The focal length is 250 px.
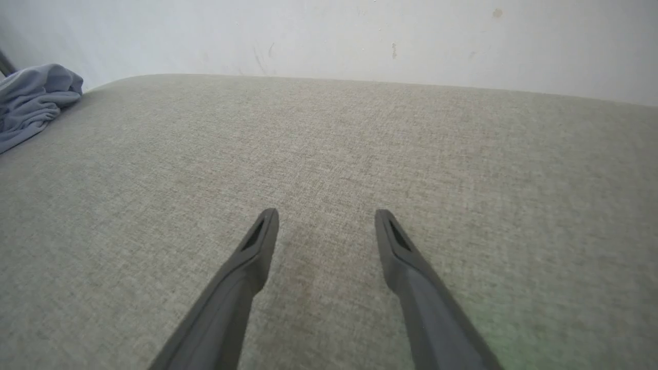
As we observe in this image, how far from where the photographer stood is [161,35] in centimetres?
56.9

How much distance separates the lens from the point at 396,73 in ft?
1.276

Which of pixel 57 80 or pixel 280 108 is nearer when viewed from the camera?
pixel 280 108

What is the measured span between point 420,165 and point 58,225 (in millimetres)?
234

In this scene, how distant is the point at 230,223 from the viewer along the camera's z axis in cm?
13.8

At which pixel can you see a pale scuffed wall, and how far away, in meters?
(329, 36), 0.399 meters

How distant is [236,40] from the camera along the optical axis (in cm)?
48.9

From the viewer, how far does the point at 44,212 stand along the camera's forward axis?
169mm

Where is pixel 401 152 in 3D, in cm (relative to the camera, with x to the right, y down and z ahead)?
(5.0, -2.1, 16.8)

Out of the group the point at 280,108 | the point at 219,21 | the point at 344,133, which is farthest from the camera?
the point at 219,21

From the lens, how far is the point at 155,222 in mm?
146

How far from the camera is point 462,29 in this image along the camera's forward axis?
0.314 metres

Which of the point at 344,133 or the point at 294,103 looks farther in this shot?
the point at 294,103

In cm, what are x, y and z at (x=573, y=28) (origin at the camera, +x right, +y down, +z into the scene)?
(27.3, -17.2, 26.3)

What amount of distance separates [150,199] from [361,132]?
150mm

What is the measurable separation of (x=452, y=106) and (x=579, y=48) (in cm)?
22.0

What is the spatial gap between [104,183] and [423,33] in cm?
38.9

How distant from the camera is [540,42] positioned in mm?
286
